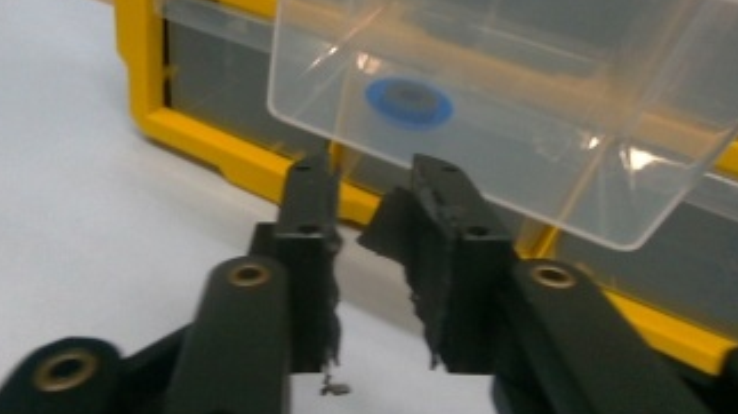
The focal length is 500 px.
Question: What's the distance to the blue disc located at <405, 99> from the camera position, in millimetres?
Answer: Estimated at 142 millimetres.

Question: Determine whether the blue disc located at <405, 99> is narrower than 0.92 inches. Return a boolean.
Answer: True

